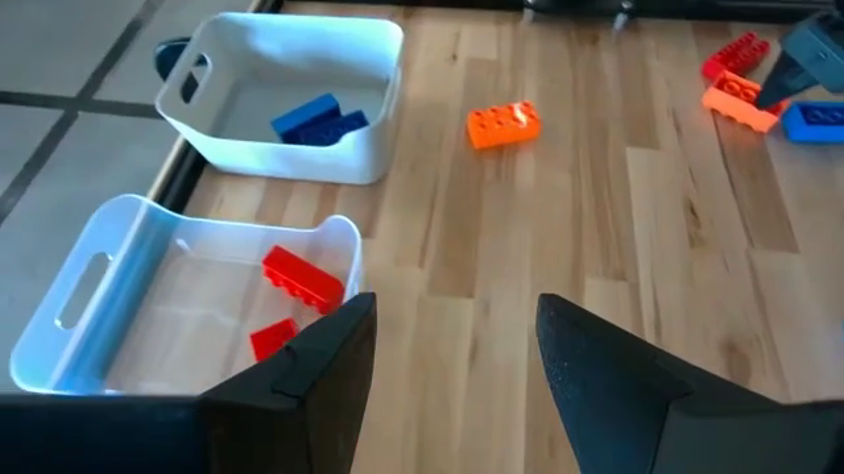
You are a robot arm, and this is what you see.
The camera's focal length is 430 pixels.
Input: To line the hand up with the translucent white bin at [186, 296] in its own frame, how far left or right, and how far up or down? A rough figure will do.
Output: In gripper coordinates, pointing the fingers straight at the translucent white bin at [186, 296] calls for a shift of 20cm left and 11cm down.
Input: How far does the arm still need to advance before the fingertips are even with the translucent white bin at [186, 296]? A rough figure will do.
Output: That'd be 21cm.
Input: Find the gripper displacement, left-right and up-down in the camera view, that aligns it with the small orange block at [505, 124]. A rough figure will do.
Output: Move 6cm right and 2cm up to align with the small orange block at [505, 124].
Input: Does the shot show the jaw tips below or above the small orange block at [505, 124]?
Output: In the shot, the jaw tips are below the small orange block at [505, 124].
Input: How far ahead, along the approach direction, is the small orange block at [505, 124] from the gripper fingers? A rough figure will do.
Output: About 32cm, forward only.
